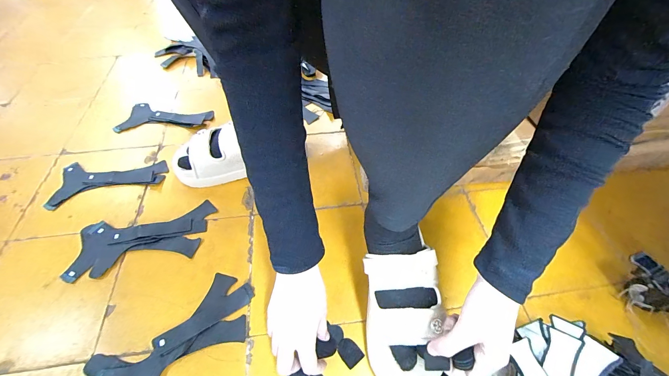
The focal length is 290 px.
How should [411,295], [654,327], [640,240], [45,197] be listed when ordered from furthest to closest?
[45,197]
[640,240]
[654,327]
[411,295]

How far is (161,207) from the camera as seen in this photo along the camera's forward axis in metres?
0.520

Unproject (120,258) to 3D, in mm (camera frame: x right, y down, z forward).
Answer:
(-338, 112, 453)

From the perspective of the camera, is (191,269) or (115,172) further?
(115,172)

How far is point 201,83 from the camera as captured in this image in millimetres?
750

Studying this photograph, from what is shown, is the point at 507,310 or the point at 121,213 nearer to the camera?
the point at 507,310

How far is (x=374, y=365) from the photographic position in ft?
1.211

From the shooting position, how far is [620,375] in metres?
0.294

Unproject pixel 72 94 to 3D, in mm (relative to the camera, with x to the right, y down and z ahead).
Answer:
(-747, -267, 817)

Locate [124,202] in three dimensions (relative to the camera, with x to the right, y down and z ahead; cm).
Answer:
(-37.7, 2.5, 51.5)

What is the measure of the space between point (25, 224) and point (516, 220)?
75.2 cm

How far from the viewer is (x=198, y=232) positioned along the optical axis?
488 millimetres

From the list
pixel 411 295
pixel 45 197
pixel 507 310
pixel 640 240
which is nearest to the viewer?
pixel 507 310

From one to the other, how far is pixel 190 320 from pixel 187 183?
0.800 ft

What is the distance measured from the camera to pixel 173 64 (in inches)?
31.05

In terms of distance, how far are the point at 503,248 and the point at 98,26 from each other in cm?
140.1

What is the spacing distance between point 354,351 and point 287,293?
12.8 centimetres

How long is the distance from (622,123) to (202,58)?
2.809 ft

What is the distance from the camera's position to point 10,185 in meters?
0.546

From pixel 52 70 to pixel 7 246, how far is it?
0.611 m

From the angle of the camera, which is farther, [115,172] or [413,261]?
[115,172]

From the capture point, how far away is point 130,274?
443 millimetres

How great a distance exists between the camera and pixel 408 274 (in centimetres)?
37.7
